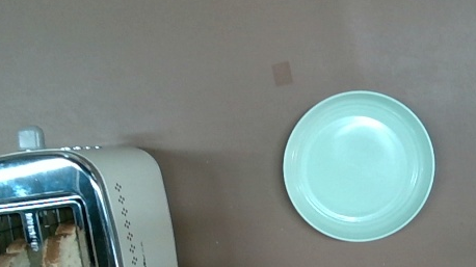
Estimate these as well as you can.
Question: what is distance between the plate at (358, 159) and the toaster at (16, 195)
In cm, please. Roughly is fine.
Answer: 39 cm

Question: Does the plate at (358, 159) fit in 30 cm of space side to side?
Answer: yes

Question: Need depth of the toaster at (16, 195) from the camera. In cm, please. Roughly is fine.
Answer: 38 cm

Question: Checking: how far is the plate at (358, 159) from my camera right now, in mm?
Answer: 546 mm

